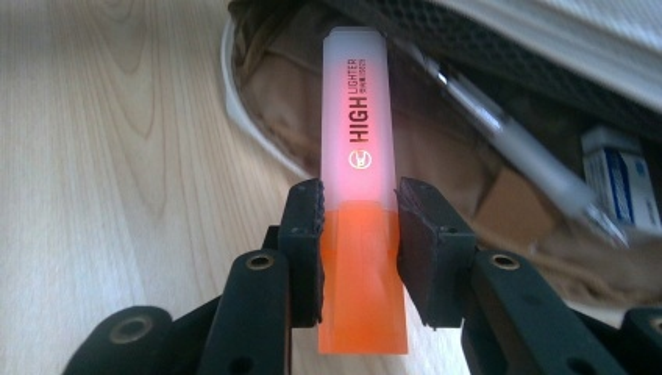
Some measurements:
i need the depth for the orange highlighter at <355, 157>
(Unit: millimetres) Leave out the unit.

92

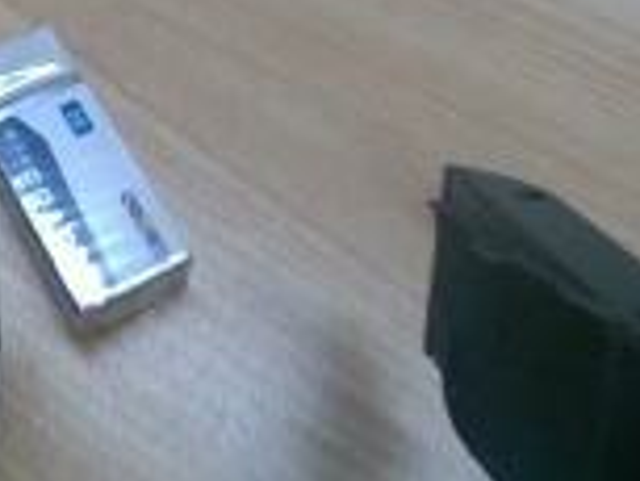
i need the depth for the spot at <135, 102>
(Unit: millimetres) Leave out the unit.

140

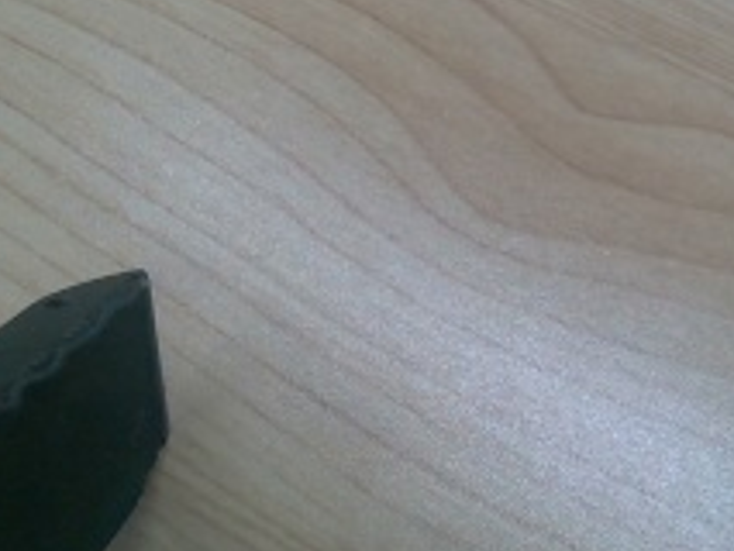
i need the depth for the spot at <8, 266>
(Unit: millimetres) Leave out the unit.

115

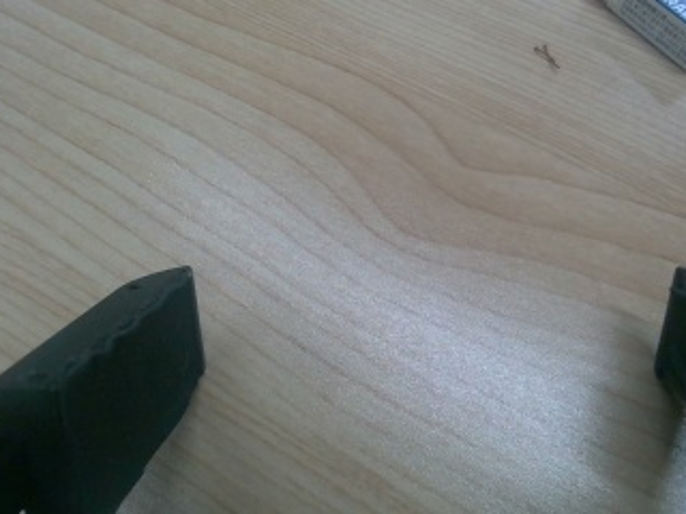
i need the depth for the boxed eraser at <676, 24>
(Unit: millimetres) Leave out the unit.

121

